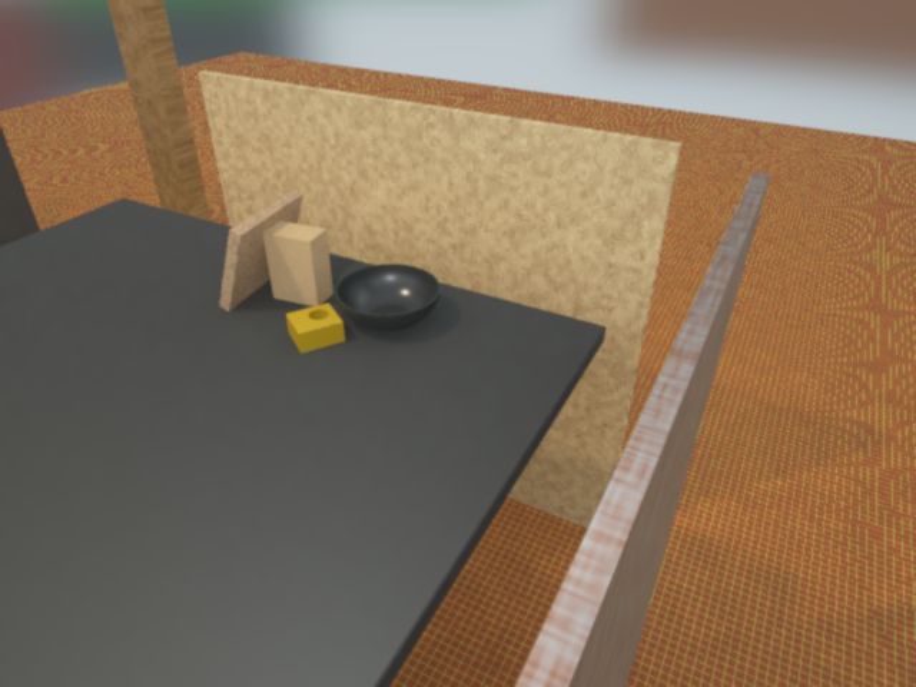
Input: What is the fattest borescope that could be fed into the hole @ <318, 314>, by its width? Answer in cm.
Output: approx. 2.9 centimeters
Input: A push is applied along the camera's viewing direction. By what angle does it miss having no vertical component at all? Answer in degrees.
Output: approx. 34 deg
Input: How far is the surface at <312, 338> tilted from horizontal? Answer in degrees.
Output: approx. 89 deg
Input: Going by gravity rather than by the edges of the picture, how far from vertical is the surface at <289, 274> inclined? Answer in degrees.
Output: approx. 0 deg
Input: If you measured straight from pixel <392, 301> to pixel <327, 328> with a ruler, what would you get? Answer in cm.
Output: approx. 14.5 centimeters
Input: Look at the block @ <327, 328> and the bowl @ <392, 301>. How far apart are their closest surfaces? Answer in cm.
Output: approx. 1.0 centimeters
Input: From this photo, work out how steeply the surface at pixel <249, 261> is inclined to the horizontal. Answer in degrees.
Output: approx. 70 deg
